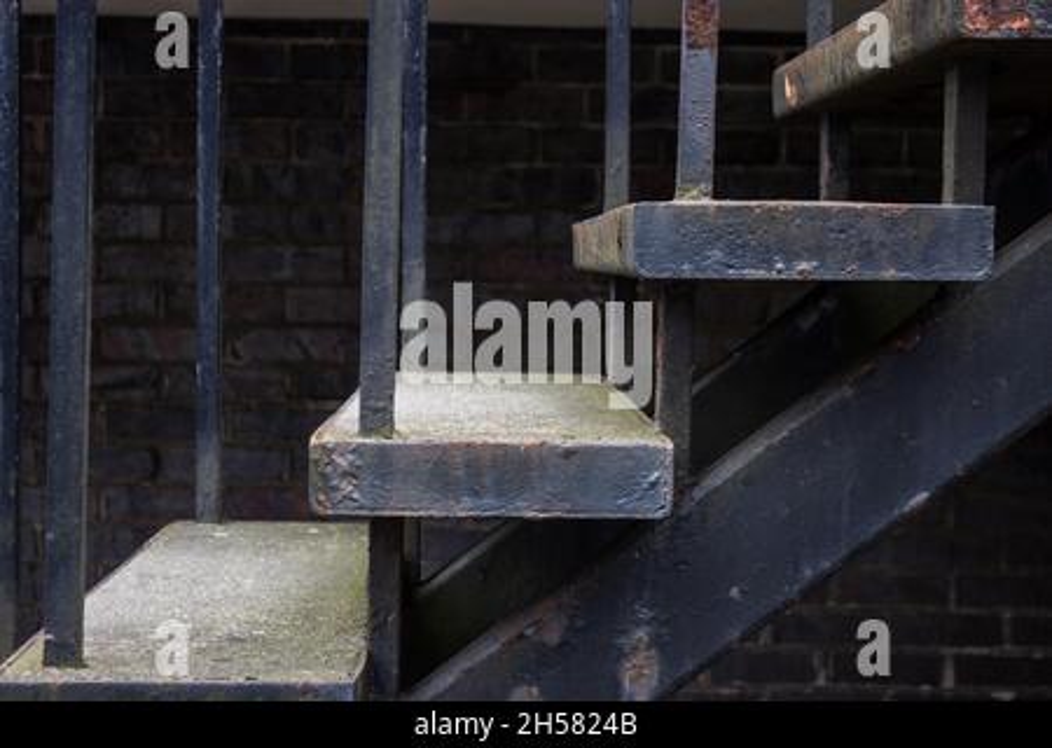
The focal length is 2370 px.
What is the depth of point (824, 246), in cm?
176.4
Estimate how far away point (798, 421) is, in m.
1.874
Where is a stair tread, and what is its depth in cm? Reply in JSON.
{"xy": [789, 239], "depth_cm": 176.2}
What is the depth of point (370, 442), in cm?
172.0
